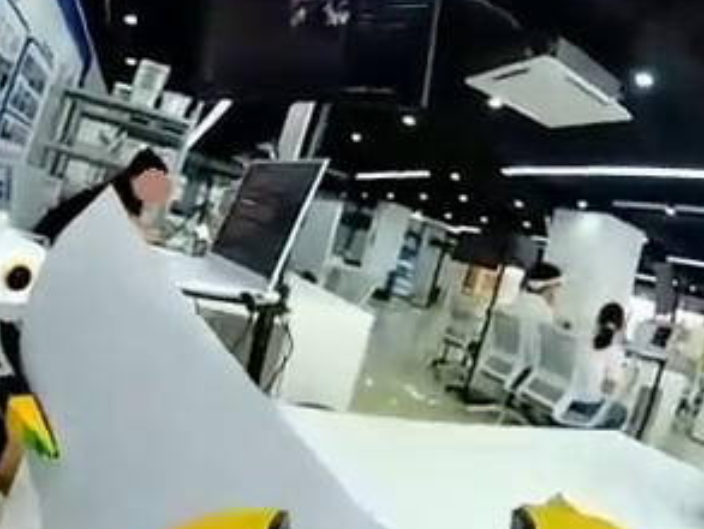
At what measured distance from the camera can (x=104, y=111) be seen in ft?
15.165

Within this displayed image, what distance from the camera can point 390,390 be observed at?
410.4 cm

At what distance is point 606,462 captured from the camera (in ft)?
2.568

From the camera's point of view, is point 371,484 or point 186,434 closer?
point 186,434

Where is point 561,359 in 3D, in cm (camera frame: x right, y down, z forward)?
(131.0, 59.6, 295.4)

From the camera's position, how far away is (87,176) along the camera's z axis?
4.765 m

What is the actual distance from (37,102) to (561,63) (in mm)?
3917

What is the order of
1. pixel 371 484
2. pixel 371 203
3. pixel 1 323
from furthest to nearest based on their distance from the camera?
pixel 371 203 > pixel 371 484 > pixel 1 323

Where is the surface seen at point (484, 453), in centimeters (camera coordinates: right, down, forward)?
(20.1, 29.2, 72.4)

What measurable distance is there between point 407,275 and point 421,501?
486.1 cm

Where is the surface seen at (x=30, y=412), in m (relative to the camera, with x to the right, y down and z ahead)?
(-0.219, 0.096, 0.280)

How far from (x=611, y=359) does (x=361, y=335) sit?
1.743 metres

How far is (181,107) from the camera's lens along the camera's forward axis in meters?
4.587

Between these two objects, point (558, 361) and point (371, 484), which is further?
point (558, 361)

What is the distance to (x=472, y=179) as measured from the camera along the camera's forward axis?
5473 millimetres

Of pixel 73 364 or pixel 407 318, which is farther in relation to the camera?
pixel 407 318

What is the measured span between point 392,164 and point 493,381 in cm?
274.9

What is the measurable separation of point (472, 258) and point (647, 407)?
2391 mm

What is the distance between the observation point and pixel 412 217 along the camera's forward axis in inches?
215.54

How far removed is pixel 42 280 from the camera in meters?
0.321

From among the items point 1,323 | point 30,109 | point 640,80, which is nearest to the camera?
point 1,323

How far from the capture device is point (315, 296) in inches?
96.29

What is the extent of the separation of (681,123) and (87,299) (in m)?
4.188
